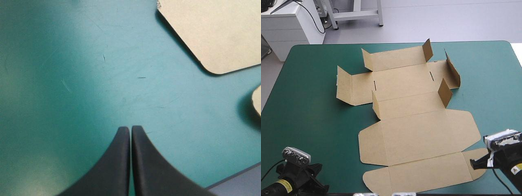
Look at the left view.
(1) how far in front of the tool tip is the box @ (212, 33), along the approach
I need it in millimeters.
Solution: 158 millimetres
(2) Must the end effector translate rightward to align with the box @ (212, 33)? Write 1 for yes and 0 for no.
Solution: 1
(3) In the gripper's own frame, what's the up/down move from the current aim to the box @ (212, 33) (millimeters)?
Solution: up: 46 millimetres
